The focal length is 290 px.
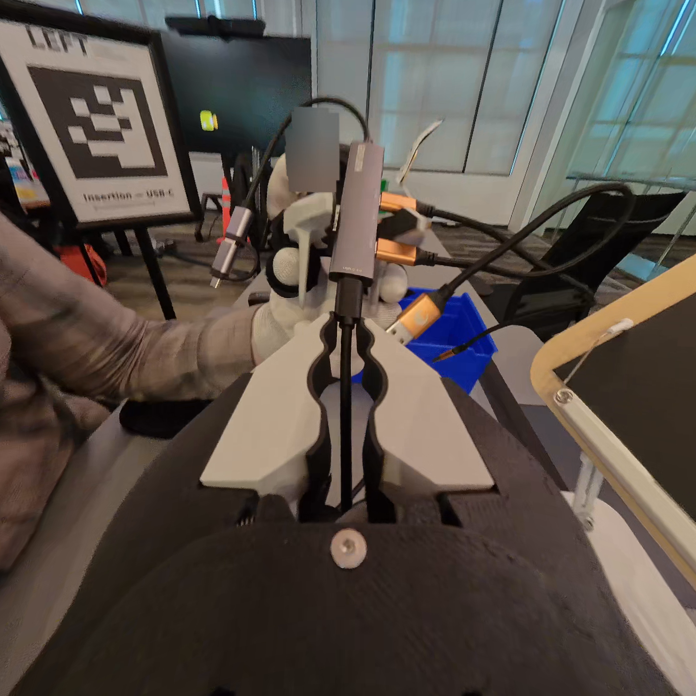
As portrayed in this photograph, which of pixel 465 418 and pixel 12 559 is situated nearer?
pixel 465 418

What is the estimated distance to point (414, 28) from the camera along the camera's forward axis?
3.654 m

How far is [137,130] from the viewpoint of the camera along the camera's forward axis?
544 millimetres

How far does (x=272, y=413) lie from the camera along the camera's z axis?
3.16 inches

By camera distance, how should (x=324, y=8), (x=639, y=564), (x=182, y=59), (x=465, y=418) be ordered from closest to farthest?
(x=465, y=418) → (x=639, y=564) → (x=182, y=59) → (x=324, y=8)

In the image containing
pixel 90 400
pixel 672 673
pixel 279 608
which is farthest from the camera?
pixel 90 400

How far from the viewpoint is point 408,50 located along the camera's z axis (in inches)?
148.44

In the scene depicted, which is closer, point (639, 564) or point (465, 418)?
point (465, 418)

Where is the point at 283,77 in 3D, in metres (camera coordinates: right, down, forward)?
(-0.627, -2.625, 2.829)

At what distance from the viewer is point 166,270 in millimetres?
2831

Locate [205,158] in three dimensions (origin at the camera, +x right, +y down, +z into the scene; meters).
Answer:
(-2.018, -2.674, 4.130)

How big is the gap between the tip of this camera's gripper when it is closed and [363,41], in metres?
5.319

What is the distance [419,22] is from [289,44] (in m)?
2.101

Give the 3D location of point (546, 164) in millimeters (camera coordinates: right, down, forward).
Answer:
(2765, -2553, 4068)

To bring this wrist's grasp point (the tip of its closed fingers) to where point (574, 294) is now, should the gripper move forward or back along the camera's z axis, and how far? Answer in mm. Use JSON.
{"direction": "forward", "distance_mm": 1112}

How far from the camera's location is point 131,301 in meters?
2.276

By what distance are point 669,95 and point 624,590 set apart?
616.9 cm

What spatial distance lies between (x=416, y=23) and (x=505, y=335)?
197.62 inches

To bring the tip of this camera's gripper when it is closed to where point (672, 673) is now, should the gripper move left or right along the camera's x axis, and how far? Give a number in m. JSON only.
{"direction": "right", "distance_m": 0.255}

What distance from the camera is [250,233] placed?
83.37 inches

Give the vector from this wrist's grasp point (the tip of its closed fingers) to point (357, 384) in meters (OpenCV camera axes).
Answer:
(0.016, 0.077, 0.348)

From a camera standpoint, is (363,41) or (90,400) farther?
(363,41)

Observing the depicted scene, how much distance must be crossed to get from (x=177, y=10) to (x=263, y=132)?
2320mm

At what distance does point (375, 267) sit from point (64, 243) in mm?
2892

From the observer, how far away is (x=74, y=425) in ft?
1.294

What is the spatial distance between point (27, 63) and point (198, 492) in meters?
0.740

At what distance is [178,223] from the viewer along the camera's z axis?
2.136 feet
